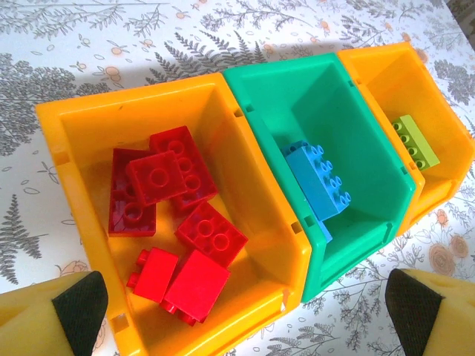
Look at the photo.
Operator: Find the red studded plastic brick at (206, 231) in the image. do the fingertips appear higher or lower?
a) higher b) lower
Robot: b
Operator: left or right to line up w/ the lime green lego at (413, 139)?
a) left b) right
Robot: b
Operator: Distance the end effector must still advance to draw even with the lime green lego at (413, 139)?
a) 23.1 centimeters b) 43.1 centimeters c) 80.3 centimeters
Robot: a
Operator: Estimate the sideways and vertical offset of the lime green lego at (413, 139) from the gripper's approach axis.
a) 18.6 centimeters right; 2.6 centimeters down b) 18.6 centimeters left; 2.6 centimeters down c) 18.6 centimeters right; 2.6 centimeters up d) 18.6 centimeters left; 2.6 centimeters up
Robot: a
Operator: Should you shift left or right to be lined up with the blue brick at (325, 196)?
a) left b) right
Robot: b
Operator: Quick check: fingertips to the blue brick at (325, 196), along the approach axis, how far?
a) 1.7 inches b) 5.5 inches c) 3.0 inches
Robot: b
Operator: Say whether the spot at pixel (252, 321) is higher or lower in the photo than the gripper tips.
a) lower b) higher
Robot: a
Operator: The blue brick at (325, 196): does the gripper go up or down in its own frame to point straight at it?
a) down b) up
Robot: a
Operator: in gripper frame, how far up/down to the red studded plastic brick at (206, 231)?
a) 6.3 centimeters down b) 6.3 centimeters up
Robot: a
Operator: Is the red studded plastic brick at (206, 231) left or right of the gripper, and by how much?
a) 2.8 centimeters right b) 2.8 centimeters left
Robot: b
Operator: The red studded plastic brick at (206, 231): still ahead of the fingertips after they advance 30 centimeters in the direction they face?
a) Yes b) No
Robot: b
